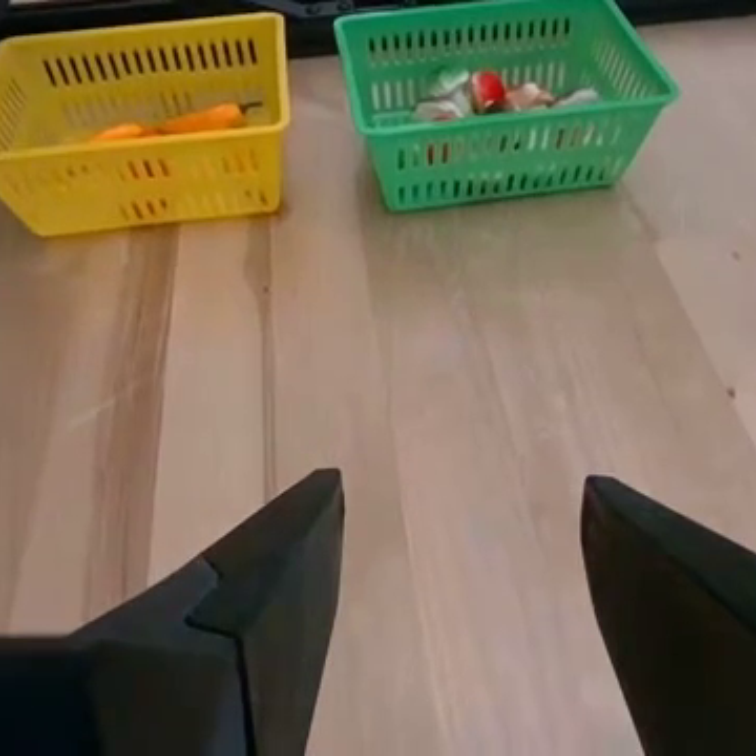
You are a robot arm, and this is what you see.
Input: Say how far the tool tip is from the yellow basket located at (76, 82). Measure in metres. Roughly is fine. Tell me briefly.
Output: The distance from the fingertips to the yellow basket located at (76, 82) is 0.38 m.
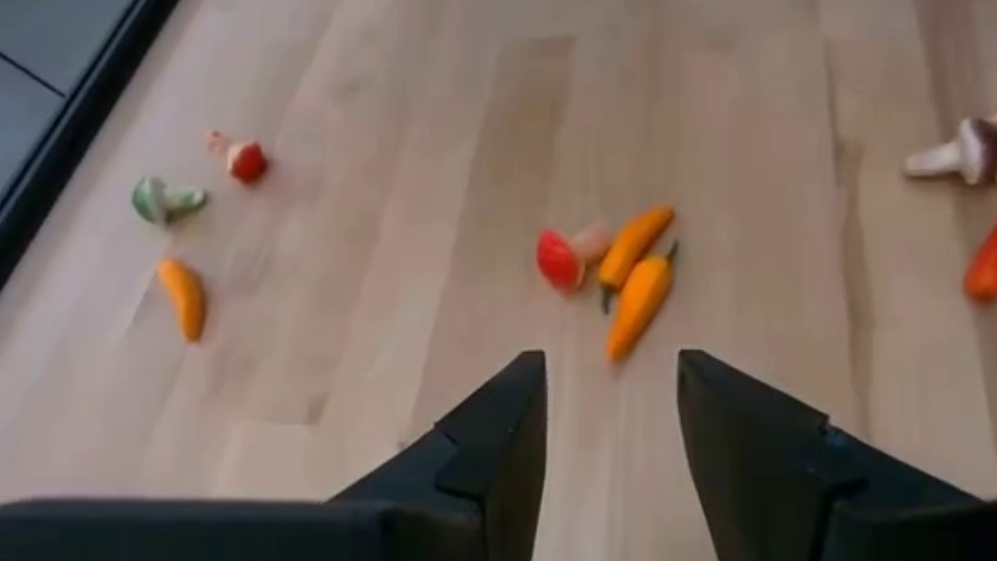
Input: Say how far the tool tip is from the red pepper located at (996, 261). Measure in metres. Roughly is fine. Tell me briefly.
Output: The distance from the fingertips to the red pepper located at (996, 261) is 0.21 m.
